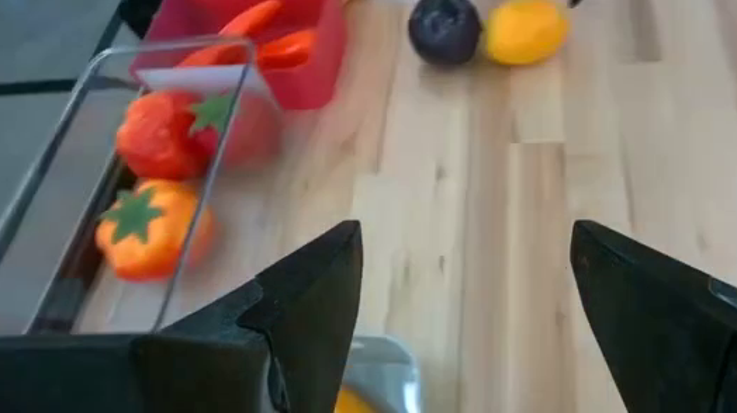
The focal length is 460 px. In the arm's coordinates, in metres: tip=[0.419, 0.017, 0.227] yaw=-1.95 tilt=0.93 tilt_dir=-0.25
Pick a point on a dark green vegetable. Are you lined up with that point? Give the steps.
Dark green vegetable: at (443, 24)
Spot straight below the gripper: (503, 378)
Gap right in the image ≈ -0.024 m
Gap up in the image ≈ 0.274 m
Image right, in the arm's axes = (cos(yaw), sin(yaw)) = (cos(-1.95), sin(-1.95)) = (-0.370, -0.929)
Image up, in the arm's axes = (-sin(yaw), cos(yaw)) = (0.929, -0.370)
Move = gap right × image right + gap up × image up = -0.024 × (-0.370, -0.929) + 0.274 × (0.929, -0.370) = (0.263, -0.079) m
Target = tip + move = (0.419, 0.017) + (0.263, -0.079) = (0.682, -0.062) m
Length of the move = √(0.263² + (-0.079)²) = 0.275 m
Lined up (within 0.02 m)? 0.275 ≥ 0.02, so no
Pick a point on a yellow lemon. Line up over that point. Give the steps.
Yellow lemon: at (528, 24)
Spot straight below the gripper: (503, 378)
Gap right in the image ≈ 0.047 m
Gap up in the image ≈ 0.264 m
Image right, in the arm's axes = (cos(yaw), sin(yaw)) = (cos(-1.95), sin(-1.95)) = (-0.370, -0.929)
Image up, in the arm's axes = (-sin(yaw), cos(yaw)) = (0.929, -0.370)
Move = gap right × image right + gap up × image up = 0.047 × (-0.370, -0.929) + 0.264 × (0.929, -0.370) = (0.228, -0.141) m
Target = tip + move = (0.419, 0.017) + (0.228, -0.141) = (0.647, -0.124) m
Length of the move = √(0.228² + (-0.141)²) = 0.268 m
Lined up before the move (within 0.02 m)? 0.268 ≥ 0.02, so no
